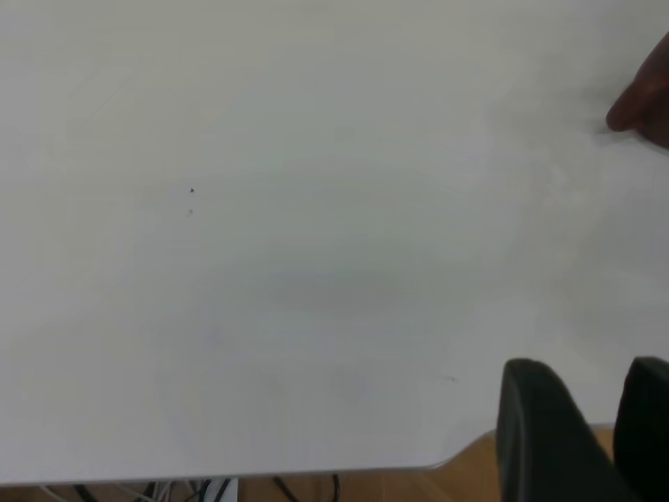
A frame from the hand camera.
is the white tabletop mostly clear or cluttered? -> It's mostly clear, with just a few tiny dark specks on it.
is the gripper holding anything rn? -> No, nothing is visible between its dark fingers.
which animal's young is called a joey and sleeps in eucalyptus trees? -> the koala
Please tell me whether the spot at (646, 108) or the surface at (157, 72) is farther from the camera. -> The surface at (157, 72).
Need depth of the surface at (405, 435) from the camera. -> 46.3 cm.
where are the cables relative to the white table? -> They're just past the table's edge, along the bottom of the photo.
